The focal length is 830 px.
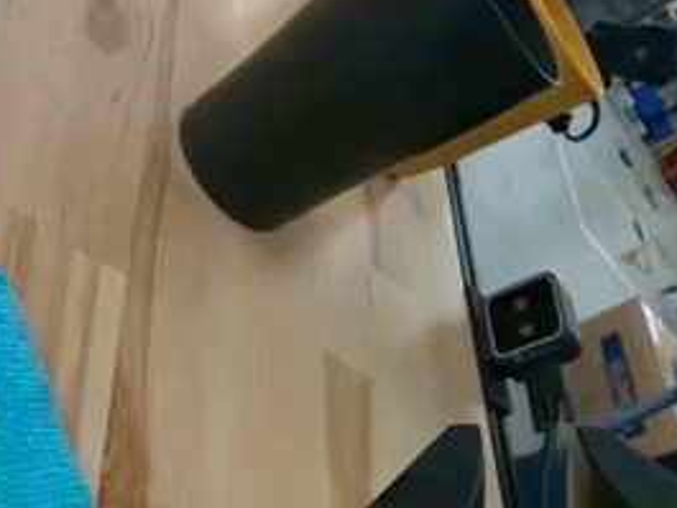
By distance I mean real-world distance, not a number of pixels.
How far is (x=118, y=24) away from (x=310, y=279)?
0.407ft

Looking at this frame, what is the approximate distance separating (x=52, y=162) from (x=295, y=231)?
0.393ft

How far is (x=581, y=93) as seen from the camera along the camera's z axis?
1.385ft

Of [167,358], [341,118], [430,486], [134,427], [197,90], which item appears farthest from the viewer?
[197,90]

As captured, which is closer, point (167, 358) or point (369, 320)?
point (167, 358)

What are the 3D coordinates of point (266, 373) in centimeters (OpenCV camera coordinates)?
(-2.5, 4.4, 30.9)

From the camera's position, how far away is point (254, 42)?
0.428 metres

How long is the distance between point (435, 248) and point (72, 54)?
9.52 inches

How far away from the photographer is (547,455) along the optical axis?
0.449m

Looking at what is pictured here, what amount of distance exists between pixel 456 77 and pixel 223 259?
0.110m

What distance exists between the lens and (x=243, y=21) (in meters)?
0.431

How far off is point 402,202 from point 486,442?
146 millimetres

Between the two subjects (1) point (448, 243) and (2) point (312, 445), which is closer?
(2) point (312, 445)

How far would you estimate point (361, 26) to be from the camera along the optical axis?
0.956ft

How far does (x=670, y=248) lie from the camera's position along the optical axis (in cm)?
457.4

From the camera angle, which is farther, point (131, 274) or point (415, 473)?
point (131, 274)

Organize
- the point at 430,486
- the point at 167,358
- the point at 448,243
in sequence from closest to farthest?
1. the point at 430,486
2. the point at 167,358
3. the point at 448,243

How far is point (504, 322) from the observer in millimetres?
469

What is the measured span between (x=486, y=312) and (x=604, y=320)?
3054mm

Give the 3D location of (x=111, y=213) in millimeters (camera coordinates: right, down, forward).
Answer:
(-73, -13, 286)

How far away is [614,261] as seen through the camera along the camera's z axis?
449.7 centimetres

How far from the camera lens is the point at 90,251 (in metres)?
0.270

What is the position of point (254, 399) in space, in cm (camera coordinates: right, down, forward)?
(-2.9, 5.1, 29.5)
